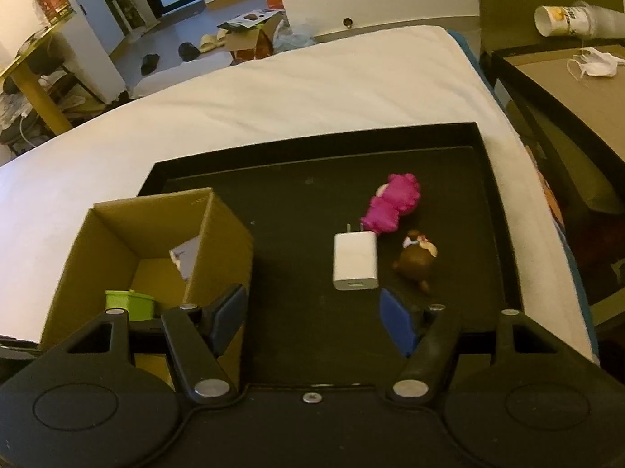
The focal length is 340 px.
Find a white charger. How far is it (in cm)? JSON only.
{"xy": [356, 260], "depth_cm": 28.1}
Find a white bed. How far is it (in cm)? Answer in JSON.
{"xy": [257, 102], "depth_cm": 49.5}
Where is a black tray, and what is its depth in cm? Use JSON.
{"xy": [490, 201], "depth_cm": 29.1}
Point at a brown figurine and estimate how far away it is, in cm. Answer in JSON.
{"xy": [416, 257], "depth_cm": 25.8}
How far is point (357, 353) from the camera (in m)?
0.25
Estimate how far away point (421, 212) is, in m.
0.31
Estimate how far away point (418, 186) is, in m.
0.31
